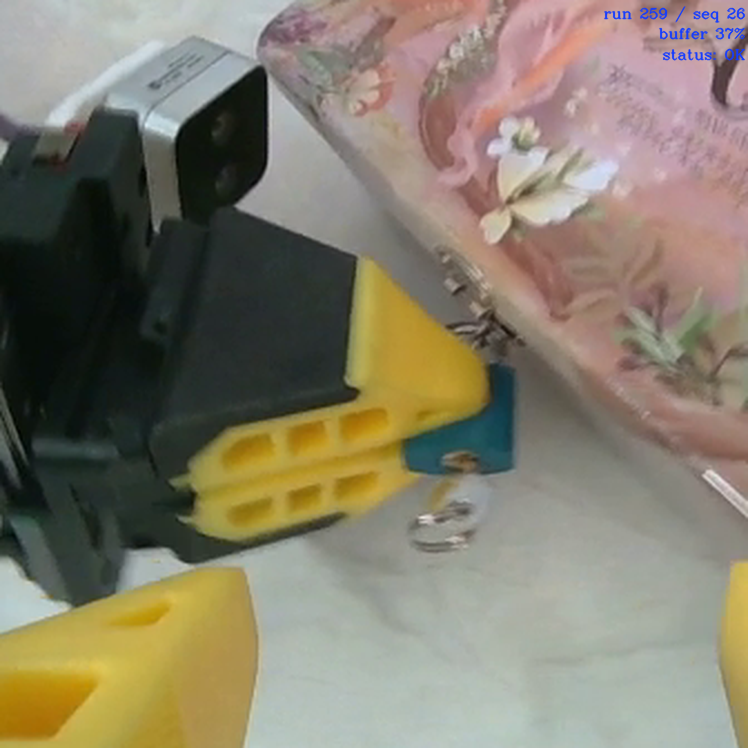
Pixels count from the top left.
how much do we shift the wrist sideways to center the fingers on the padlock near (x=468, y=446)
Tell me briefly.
About 0.2cm left.

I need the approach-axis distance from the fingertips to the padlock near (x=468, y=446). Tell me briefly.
8.7cm from the fingertips.

